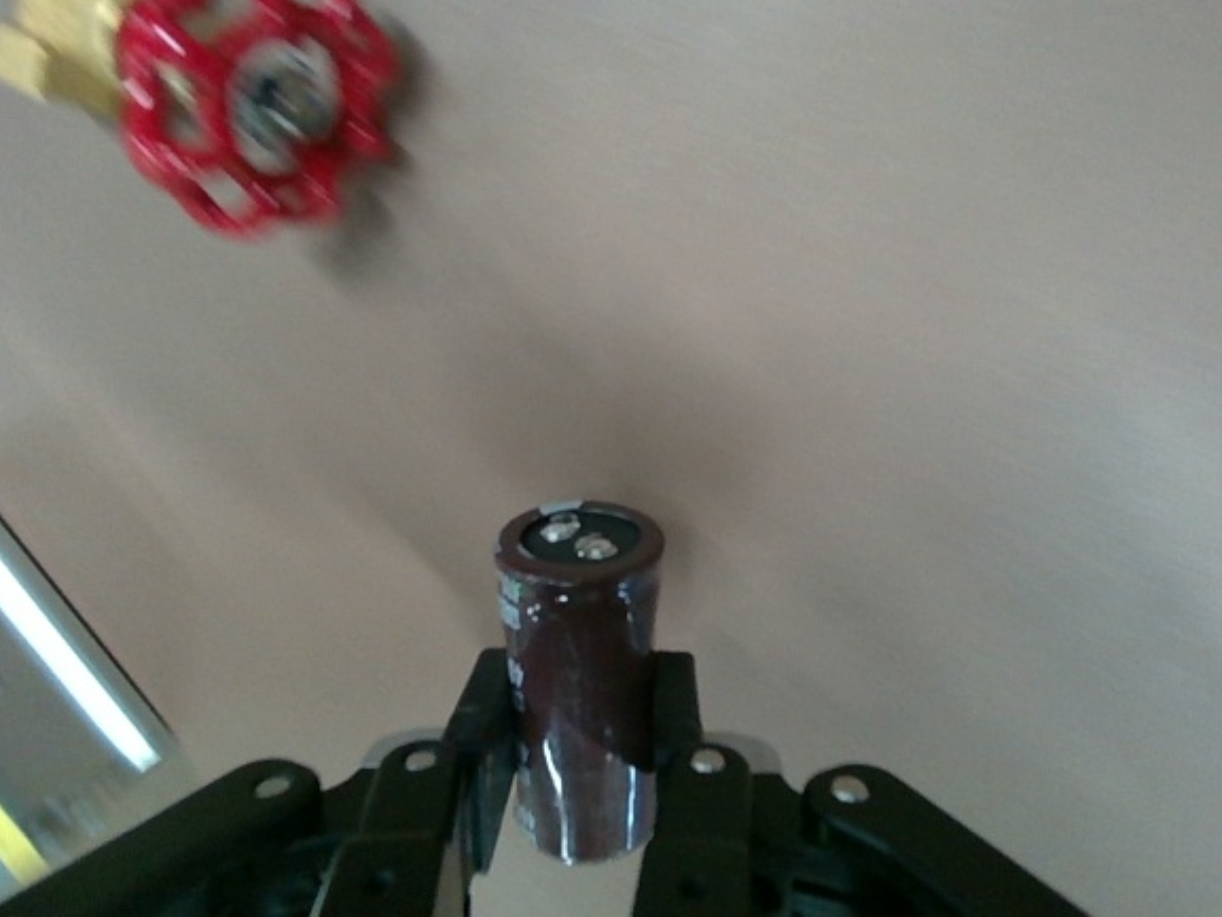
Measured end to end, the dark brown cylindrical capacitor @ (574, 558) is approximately 6.4 cm.
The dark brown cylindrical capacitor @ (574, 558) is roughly 2.4 cm across.
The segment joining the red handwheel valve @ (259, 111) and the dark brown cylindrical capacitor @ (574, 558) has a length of 9.0 cm.
